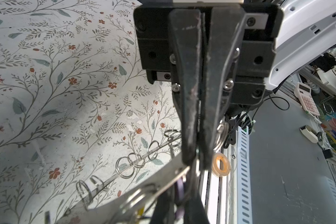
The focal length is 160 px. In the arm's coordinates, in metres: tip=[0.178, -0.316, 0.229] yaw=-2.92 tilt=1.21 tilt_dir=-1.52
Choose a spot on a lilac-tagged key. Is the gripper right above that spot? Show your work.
Lilac-tagged key: at (181, 192)
Going straight down, the gripper lands at: (120, 214)
Error right in the picture: about -0.005 m (measured parallel to the ground, though from here the point appears right of the landing spot)
Error up in the picture: about -0.009 m (measured parallel to the ground, though from here the point appears above the landing spot)
Picture right, in the arm's axes = (cos(yaw), sin(yaw)) = (cos(-2.92), sin(-2.92)) = (-0.976, -0.220)
Picture up, in the arm's axes = (-sin(yaw), cos(yaw)) = (0.220, -0.976)
Move = error right * picture right + error up * picture up = -0.005 * (-0.976, -0.220) + (-0.009) * (0.220, -0.976) = (0.003, 0.010) m
Target = tip + move = (0.178, -0.316) + (0.003, 0.010) = (0.181, -0.306) m
Length of the move = sqrt(0.003^2 + 0.010^2) = 0.010 m
Lined up (within 0.02 m)? 0.010 < 0.02, so yes
